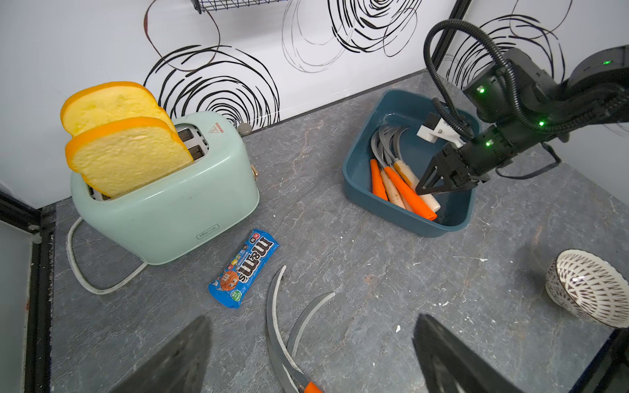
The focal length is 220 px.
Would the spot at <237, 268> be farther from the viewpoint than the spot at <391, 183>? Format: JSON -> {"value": false}
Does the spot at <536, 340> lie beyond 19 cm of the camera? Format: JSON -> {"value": true}
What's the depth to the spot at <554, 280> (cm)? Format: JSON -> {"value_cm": 36.0}
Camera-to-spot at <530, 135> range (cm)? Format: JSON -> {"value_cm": 30.1}
